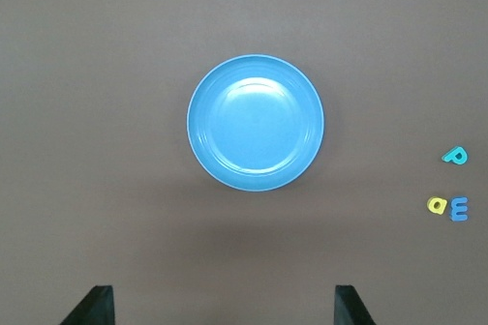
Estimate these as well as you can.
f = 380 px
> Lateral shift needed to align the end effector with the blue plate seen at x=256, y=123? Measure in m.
0.020 to the right
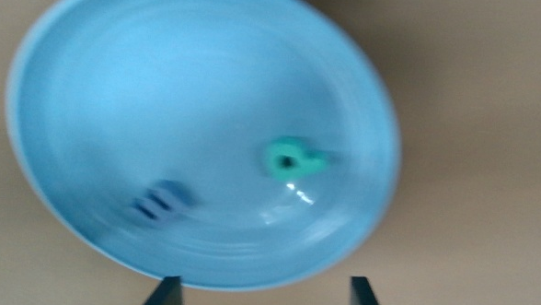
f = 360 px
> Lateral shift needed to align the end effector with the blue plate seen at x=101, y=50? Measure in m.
0.079 to the left
